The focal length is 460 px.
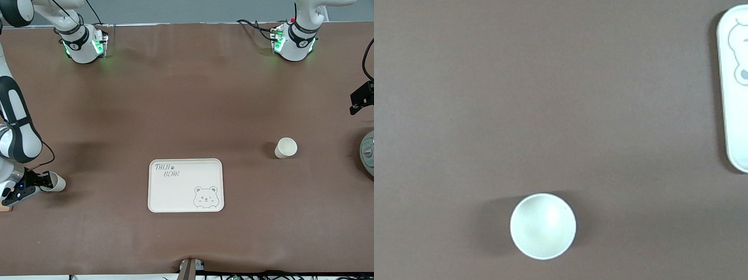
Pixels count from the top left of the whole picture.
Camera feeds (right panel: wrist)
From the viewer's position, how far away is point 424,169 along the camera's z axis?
59.5 cm

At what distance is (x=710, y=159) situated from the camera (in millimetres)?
653

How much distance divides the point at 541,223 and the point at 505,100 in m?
0.173

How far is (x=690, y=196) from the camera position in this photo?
649 mm

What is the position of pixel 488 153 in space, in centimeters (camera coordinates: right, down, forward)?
(-9.7, 1.8, 60.8)

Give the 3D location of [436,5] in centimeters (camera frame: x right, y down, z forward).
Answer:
(-16.4, -17.7, 59.7)

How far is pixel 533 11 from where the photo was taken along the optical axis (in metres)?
0.617

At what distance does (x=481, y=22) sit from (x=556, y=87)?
5.15 inches

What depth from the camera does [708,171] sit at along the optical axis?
652mm

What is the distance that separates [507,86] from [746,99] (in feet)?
1.048

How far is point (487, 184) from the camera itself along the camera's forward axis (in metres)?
0.608

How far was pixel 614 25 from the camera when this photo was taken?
0.633m

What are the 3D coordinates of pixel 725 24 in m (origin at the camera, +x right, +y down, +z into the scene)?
(0.214, -0.152, 0.650)

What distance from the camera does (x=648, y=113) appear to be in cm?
64.0

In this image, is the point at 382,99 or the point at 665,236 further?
the point at 665,236

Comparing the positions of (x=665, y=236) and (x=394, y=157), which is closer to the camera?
(x=394, y=157)

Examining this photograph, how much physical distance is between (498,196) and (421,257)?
0.439 feet

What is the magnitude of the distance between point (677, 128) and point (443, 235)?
1.133 ft

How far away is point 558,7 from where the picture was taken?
0.622 m

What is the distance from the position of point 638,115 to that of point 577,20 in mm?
149
